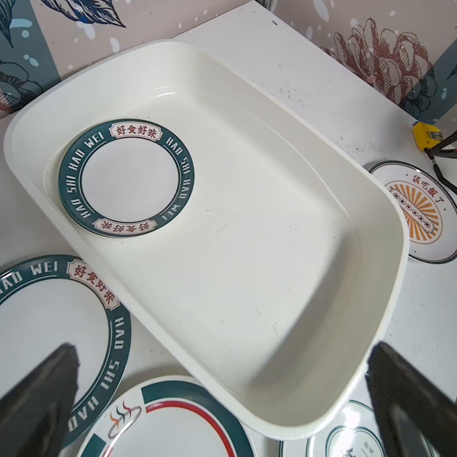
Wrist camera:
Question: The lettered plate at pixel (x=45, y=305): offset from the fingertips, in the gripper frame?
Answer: Left: 0.198 m, down: 0.176 m, forward: 0.180 m.

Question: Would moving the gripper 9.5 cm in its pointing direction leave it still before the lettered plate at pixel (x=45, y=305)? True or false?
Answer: True.

